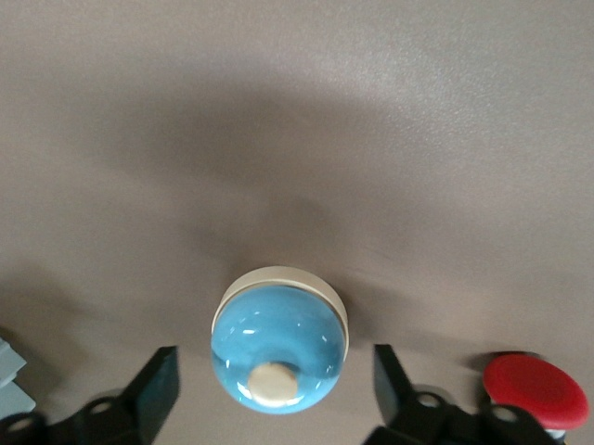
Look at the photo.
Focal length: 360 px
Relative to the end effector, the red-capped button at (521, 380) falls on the right.
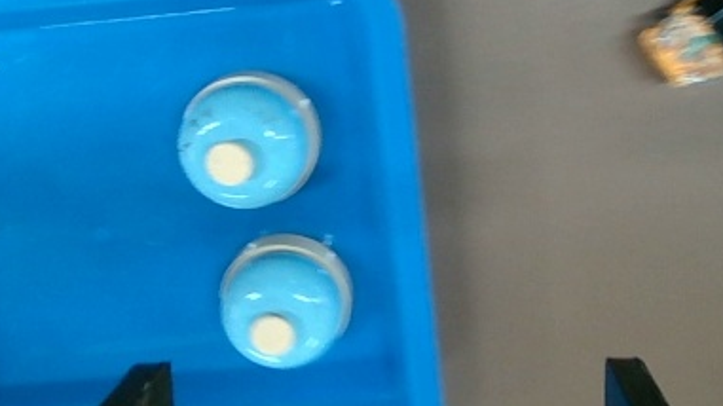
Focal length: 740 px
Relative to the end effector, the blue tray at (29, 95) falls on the left.
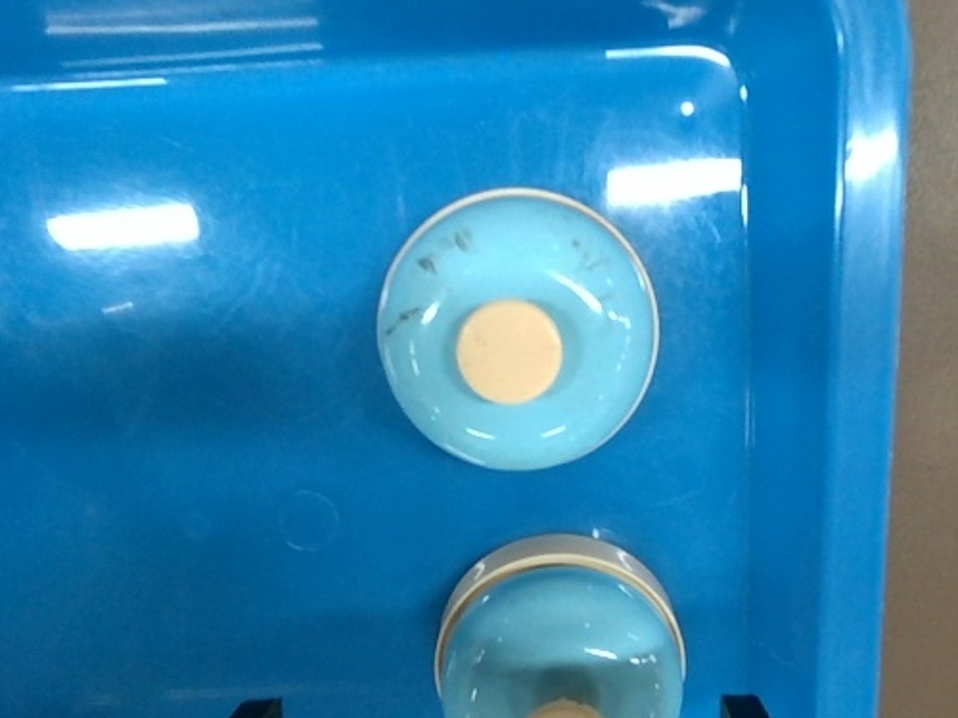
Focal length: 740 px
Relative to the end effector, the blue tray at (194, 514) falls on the left.
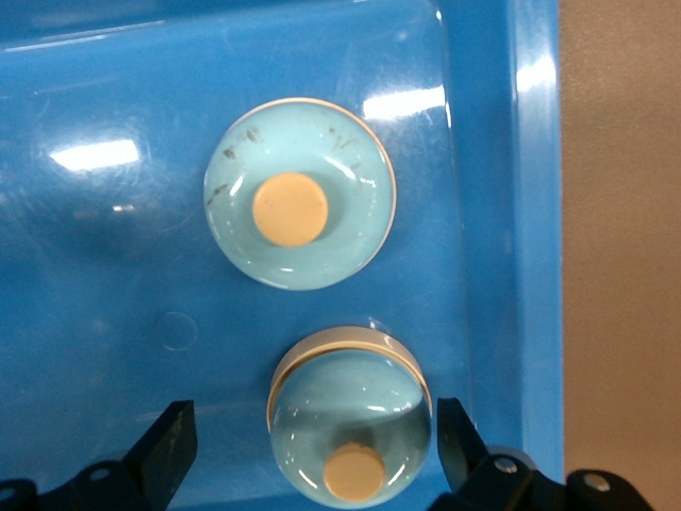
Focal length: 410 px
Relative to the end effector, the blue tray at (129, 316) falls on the left.
